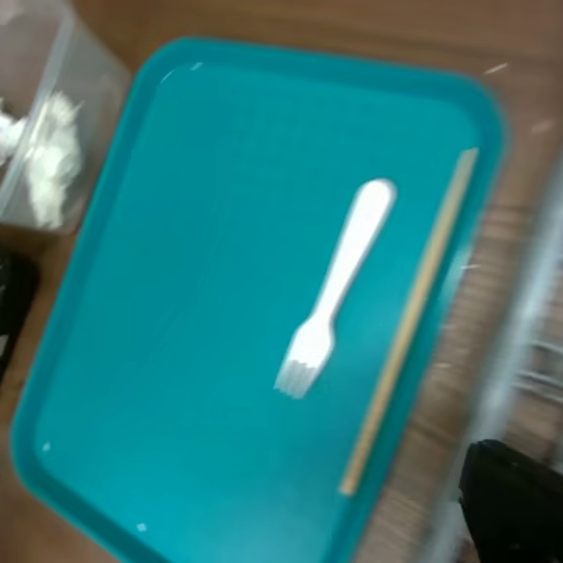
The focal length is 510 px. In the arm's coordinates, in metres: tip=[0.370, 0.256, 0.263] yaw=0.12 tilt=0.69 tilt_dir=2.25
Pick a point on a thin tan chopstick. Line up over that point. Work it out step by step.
Thin tan chopstick: at (466, 163)
Where the gripper would land: (390, 386)
Gap right in the picture ~ 0.055 m
Gap up in the picture ~ 0.144 m
Picture right, in the arm's axes = (cos(yaw), sin(yaw)) = (cos(0.12), sin(0.12)) = (0.993, 0.120)
Picture up, in the arm's axes = (-sin(yaw), cos(yaw)) = (-0.120, 0.993)
Move = gap right * picture right + gap up * picture up = 0.055 * (0.993, 0.120) + 0.144 * (-0.120, 0.993) = (0.037, 0.150) m
New position = tip + move = (0.370, 0.256) + (0.037, 0.150) = (0.407, 0.406) m
Length of the move = sqrt(0.037**2 + 0.150**2) = 0.154 m
Lined up already (within 0.02 m)? 0.154 >= 0.02, so no
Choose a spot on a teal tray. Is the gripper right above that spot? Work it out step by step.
Teal tray: at (185, 462)
Where the gripper would land: (390, 386)
Gap right in the picture ~ -0.156 m
Gap up in the picture ~ -0.063 m
Picture right, in the arm's axes = (cos(yaw), sin(yaw)) = (cos(0.12), sin(0.12)) = (0.993, 0.120)
Picture up, in the arm's axes = (-sin(yaw), cos(yaw)) = (-0.120, 0.993)
Move = gap right * picture right + gap up * picture up = -0.156 * (0.993, 0.120) + (-0.063) * (-0.120, 0.993) = (-0.147, -0.081) m
New position = tip + move = (0.370, 0.256) + (-0.147, -0.081) = (0.223, 0.175) m
Length of the move = sqrt((-0.147)**2 + (-0.081)**2) = 0.168 m
Lined up (within 0.02 m)? 0.168 >= 0.02, so no
